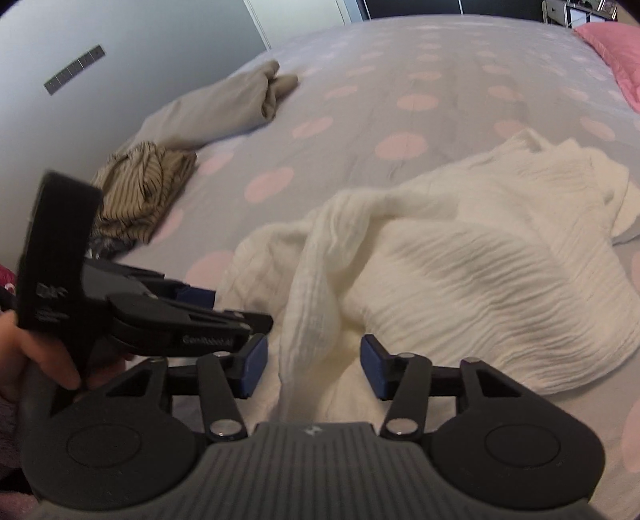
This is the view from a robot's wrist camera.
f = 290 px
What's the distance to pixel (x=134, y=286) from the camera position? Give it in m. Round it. 0.17 m.
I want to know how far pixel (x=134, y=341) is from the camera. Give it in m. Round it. 0.12 m.
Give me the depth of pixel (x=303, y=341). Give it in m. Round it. 0.16 m.
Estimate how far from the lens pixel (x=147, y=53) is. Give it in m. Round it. 1.02 m.
